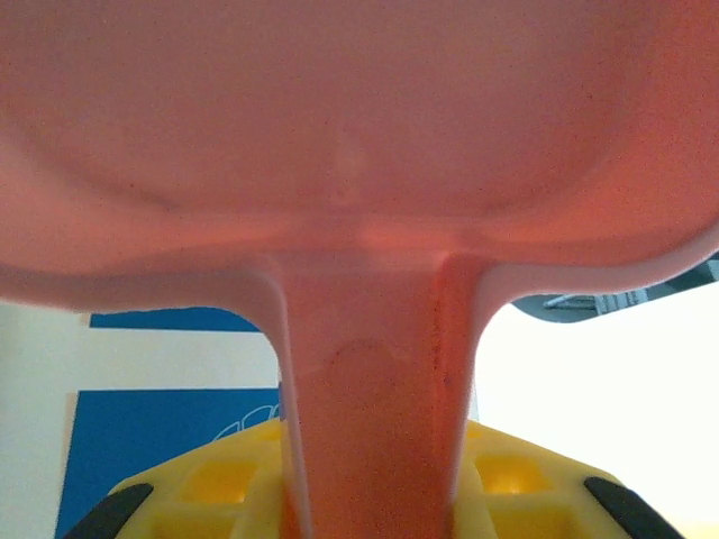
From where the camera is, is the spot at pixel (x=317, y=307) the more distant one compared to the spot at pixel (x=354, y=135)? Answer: no
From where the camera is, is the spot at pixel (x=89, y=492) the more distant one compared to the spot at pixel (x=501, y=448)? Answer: yes
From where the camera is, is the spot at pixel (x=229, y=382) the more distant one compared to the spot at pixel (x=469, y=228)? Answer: yes
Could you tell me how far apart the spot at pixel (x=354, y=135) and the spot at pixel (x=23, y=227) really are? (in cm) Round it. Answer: The spot at pixel (x=354, y=135) and the spot at pixel (x=23, y=227) sit about 6 cm from each other.
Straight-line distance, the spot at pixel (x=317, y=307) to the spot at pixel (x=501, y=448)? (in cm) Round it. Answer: The spot at pixel (x=317, y=307) and the spot at pixel (x=501, y=448) are 4 cm apart.
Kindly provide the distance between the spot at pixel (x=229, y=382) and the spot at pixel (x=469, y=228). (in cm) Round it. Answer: In the real scene, the spot at pixel (x=229, y=382) and the spot at pixel (x=469, y=228) are separated by 85 cm, point to point.
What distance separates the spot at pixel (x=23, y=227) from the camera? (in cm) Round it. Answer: The distance from the camera to the spot at pixel (x=23, y=227) is 6 cm.
